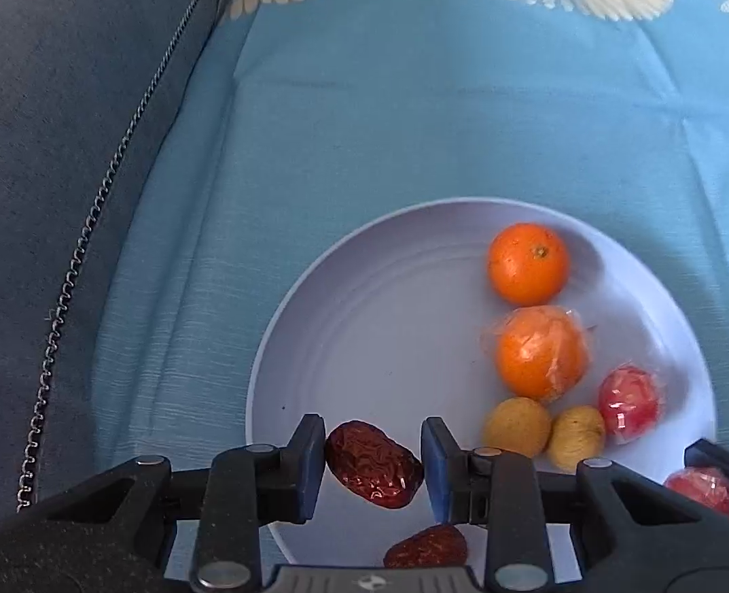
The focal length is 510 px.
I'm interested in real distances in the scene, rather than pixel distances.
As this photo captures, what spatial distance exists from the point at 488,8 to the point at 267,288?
0.938 ft

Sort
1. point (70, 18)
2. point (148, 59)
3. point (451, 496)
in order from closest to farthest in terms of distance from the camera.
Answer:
point (451, 496), point (70, 18), point (148, 59)

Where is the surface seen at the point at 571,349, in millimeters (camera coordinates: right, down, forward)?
(82, 21, 189)

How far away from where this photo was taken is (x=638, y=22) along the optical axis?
0.338 metres

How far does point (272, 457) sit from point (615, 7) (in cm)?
44.3

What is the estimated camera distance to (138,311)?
237 mm

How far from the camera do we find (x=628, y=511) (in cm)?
7.8

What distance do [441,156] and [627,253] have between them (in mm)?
118

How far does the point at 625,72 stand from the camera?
0.310 m

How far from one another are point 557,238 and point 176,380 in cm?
18.4

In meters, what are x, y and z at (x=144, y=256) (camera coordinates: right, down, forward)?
(-0.118, -0.022, 0.254)

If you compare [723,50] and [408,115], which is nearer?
[408,115]

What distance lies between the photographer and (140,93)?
10.42 inches

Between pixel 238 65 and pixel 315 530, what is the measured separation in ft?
0.961

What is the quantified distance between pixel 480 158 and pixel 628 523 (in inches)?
9.53

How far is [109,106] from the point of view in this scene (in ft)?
0.770

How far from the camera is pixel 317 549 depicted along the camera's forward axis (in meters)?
0.174

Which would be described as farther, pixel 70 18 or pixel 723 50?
pixel 723 50

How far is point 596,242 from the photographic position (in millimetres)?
224

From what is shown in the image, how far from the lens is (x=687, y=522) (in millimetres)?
63

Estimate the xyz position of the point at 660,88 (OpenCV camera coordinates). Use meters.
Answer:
(0.217, -0.154, 0.303)

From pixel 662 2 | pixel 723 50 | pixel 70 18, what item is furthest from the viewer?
pixel 662 2

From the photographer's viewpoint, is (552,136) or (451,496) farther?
(552,136)
